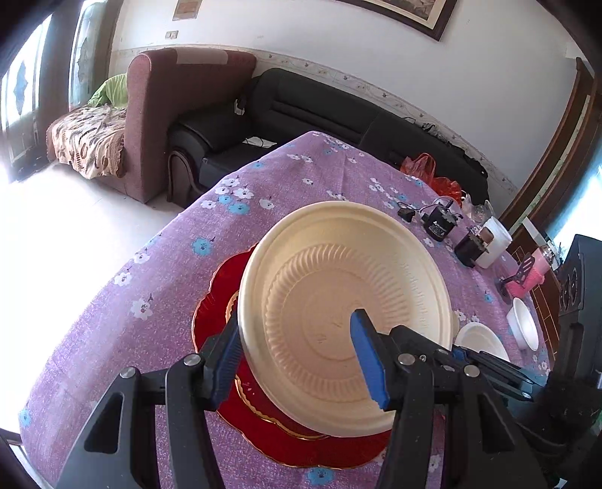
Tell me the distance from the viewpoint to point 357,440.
0.122 metres.
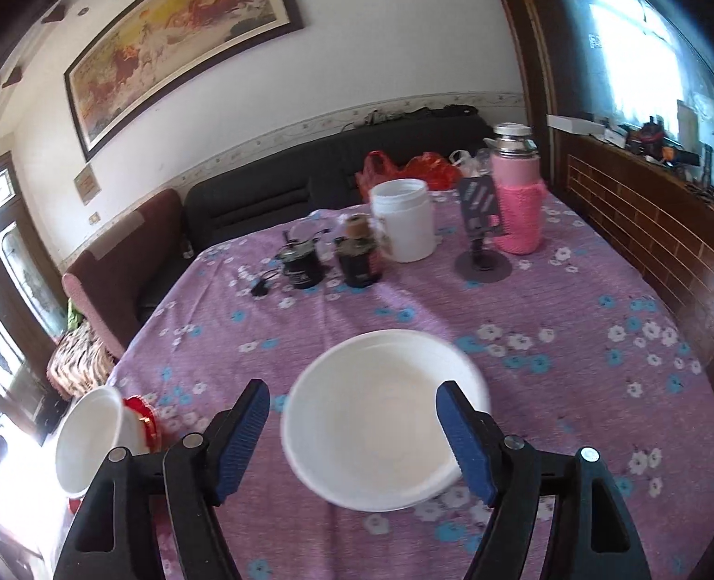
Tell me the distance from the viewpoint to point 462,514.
0.150 metres.
